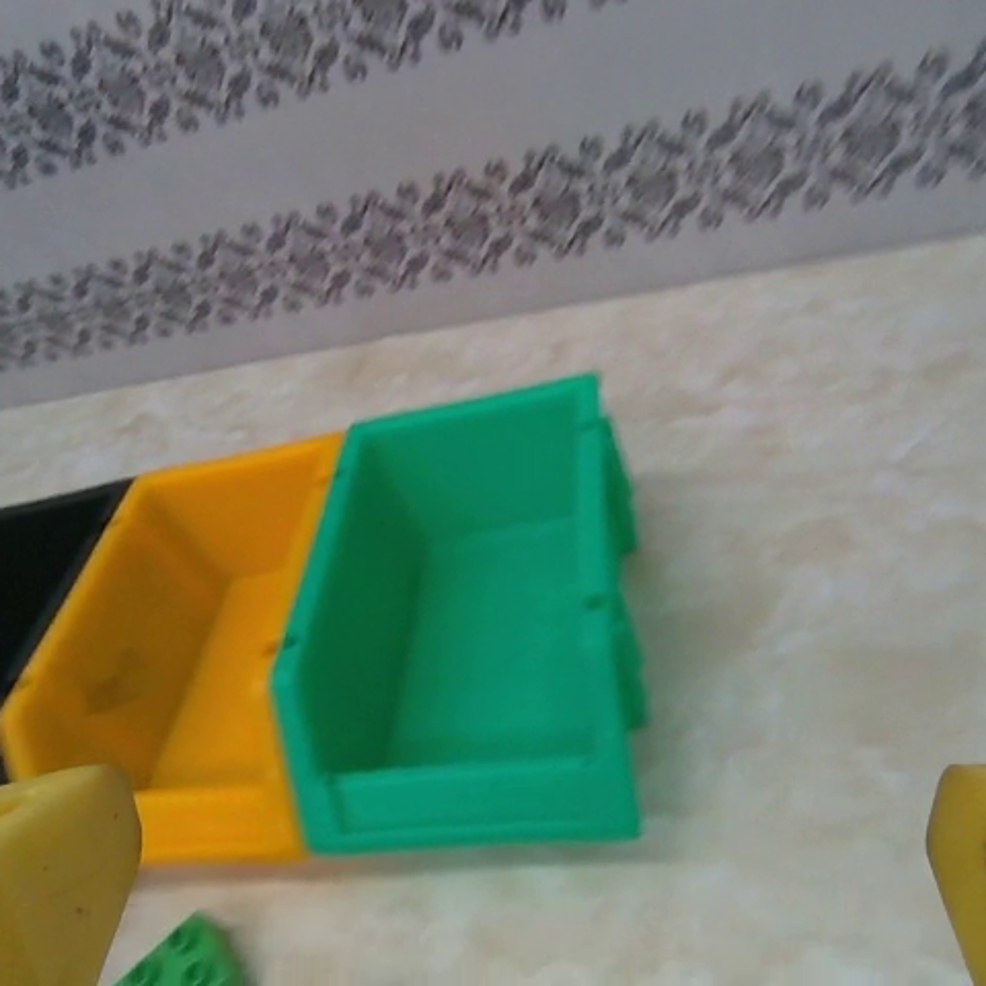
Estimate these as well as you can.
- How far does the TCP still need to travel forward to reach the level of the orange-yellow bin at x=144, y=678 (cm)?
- The orange-yellow bin at x=144, y=678: 23.5 cm.
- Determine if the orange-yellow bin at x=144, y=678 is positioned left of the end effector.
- Yes
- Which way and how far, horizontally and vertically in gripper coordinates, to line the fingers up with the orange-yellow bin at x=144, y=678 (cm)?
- Move 18.0 cm to the left and 16.6 cm down.
